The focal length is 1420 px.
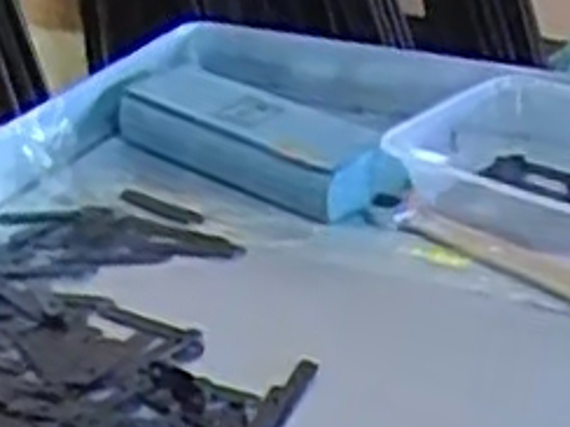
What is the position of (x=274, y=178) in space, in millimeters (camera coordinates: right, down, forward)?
(-5, -17, 685)

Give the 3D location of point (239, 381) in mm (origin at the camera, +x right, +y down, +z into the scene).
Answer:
(-18, 66, 555)

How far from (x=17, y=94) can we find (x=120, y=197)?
2.812 feet

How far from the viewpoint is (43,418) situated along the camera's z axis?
0.525 m

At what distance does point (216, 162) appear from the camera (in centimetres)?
70.9

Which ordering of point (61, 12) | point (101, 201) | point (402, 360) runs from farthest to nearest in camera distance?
point (61, 12) > point (101, 201) > point (402, 360)

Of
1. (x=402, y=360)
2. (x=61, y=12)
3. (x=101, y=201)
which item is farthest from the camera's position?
(x=61, y=12)

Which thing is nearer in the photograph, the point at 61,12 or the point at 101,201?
the point at 101,201

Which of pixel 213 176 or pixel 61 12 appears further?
pixel 61 12

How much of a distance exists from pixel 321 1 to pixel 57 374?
124.9 cm

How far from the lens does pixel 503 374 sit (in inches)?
21.70

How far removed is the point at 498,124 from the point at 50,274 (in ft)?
0.815

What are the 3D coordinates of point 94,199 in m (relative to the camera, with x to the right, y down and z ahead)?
(-0.095, -0.007, 0.706)

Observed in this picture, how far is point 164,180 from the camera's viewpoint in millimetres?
716

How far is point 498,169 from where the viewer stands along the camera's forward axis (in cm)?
71.4

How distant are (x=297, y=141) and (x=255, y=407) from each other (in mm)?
190

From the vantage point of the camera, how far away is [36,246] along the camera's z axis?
0.661 m

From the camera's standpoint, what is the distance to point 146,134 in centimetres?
74.4

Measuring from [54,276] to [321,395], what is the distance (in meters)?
0.156

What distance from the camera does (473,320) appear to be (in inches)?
23.25

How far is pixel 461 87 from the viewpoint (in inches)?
29.56

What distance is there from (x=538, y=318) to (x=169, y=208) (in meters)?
0.198
